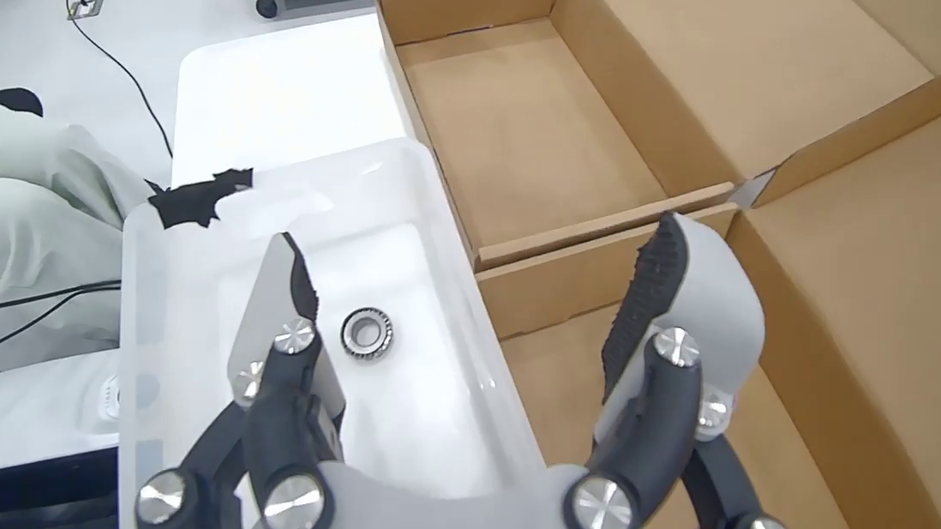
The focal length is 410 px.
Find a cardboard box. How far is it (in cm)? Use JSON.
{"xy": [569, 281], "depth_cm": 28.1}
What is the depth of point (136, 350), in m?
0.21
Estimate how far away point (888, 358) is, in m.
0.22
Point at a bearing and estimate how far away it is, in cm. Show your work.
Pixel: (365, 331)
Edge pixels: (361, 360), (372, 308)
Size in the image = √((372 − 361)² + (360 − 308)²) = 53 px
True size ≈ 3.7 cm
Distance from the camera = focal length × true size ÷ size in the image = 410 × 3.7 ÷ 53 = 28.6 cm
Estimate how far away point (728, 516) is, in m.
0.07
